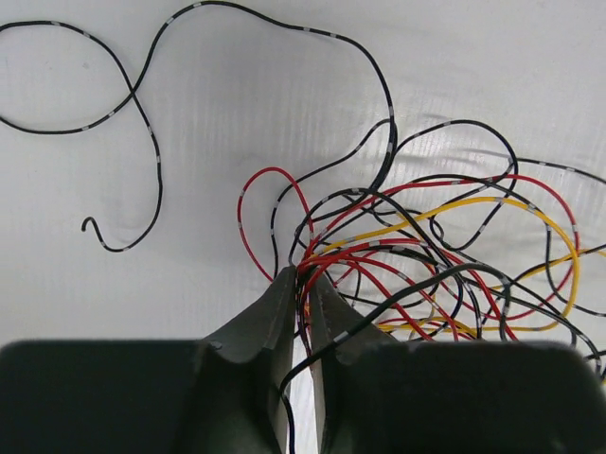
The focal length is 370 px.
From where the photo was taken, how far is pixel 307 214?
173 millimetres

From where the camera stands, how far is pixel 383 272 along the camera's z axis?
0.178m

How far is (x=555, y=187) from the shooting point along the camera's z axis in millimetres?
163

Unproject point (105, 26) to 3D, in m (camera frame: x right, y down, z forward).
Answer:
(-0.078, -0.089, 0.155)

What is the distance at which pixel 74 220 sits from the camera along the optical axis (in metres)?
0.181

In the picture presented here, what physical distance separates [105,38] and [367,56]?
112 mm

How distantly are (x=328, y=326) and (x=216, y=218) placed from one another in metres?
0.103

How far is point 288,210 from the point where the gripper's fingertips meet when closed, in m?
0.038

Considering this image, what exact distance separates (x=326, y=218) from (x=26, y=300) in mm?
163

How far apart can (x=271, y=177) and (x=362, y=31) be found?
73 millimetres

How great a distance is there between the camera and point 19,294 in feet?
0.638

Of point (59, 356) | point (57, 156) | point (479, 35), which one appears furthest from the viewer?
point (57, 156)

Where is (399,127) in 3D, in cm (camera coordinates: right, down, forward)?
(4.8, -4.8, 16.0)

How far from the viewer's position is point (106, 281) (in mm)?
189

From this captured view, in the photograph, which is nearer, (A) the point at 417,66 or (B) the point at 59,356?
(B) the point at 59,356

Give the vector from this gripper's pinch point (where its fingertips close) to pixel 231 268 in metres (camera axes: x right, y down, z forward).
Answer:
(-0.027, -0.001, 0.034)

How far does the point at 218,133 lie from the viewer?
16.5 centimetres

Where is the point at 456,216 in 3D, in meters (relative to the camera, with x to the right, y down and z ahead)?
(0.079, -0.010, 0.170)

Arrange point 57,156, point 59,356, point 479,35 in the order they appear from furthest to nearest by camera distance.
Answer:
point 57,156 > point 479,35 > point 59,356

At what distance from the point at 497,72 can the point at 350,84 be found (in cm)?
6.3

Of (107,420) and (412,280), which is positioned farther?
(412,280)

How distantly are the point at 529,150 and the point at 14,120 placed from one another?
23.4 cm

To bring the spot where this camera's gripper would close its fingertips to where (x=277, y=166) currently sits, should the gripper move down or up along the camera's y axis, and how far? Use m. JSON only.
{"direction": "up", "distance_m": 0.049}

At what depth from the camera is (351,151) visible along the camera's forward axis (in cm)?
16.4

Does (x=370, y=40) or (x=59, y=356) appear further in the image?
(x=370, y=40)

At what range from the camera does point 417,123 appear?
6.25 inches

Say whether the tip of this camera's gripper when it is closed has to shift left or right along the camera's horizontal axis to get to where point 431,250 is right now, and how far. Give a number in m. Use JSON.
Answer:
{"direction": "right", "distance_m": 0.070}
